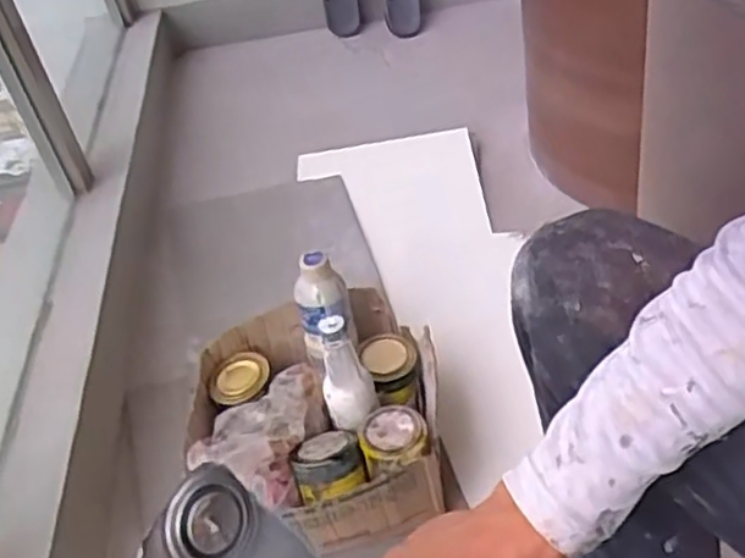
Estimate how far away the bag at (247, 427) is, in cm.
86.5
